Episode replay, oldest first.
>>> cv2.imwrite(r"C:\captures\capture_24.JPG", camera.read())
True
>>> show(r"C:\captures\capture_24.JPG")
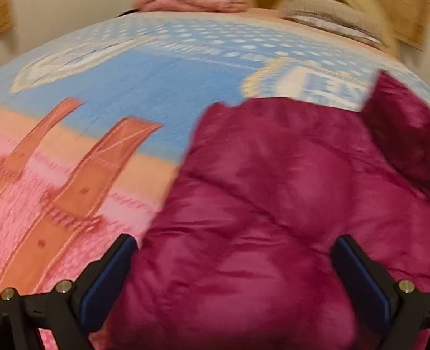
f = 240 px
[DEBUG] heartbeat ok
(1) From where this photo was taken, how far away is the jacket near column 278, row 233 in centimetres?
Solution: 10.2
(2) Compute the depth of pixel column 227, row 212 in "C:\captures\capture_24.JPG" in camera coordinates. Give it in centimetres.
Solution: 10.4
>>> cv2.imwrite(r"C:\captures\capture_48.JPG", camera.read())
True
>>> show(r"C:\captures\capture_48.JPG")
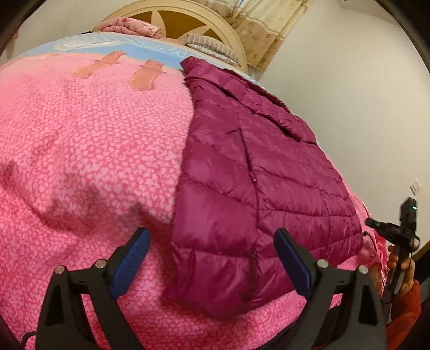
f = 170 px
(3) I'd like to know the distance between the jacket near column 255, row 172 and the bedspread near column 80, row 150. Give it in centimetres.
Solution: 16.4
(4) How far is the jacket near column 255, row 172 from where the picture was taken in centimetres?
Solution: 16.8
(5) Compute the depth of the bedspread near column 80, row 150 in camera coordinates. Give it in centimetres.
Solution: 9.4
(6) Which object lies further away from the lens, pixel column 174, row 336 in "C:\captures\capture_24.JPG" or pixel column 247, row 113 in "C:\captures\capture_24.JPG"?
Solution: pixel column 247, row 113 in "C:\captures\capture_24.JPG"
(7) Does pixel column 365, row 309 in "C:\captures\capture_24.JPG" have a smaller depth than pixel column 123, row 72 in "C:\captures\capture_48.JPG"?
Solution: Yes
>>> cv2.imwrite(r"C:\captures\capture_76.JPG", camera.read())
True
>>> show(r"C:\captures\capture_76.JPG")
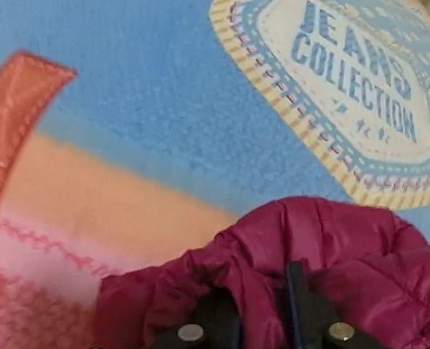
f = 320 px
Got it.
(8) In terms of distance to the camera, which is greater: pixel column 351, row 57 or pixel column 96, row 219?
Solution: pixel column 351, row 57
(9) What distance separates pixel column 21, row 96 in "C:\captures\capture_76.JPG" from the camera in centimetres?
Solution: 13.9
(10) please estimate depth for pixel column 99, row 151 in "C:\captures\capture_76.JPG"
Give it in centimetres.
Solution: 14.3
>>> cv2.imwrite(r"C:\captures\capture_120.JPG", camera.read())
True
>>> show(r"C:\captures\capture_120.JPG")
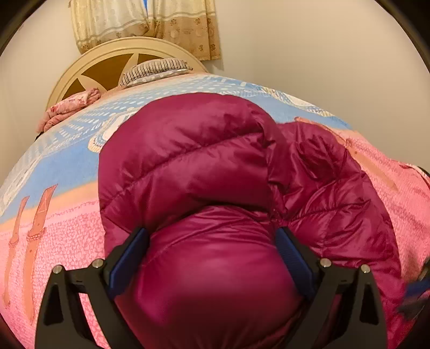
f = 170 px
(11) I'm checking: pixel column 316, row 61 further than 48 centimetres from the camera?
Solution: Yes
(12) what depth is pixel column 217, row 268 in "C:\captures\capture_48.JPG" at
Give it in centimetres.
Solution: 10.0
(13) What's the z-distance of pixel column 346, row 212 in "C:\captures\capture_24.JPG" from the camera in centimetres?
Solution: 11.2
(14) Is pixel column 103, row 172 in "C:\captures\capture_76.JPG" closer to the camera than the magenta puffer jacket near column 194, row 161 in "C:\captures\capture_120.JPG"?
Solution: No
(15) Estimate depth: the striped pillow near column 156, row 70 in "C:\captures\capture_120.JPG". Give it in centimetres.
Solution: 106.0
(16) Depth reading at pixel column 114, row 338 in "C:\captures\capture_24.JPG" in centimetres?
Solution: 8.0
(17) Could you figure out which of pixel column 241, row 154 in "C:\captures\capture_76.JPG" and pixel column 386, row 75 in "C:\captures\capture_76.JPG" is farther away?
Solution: pixel column 386, row 75 in "C:\captures\capture_76.JPG"
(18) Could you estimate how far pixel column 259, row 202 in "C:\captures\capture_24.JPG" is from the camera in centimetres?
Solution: 10.7
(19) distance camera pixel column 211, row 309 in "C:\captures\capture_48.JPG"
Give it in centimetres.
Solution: 9.6
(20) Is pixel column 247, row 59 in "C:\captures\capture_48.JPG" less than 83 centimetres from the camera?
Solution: No
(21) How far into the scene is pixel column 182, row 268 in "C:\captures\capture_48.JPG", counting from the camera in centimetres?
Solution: 9.0
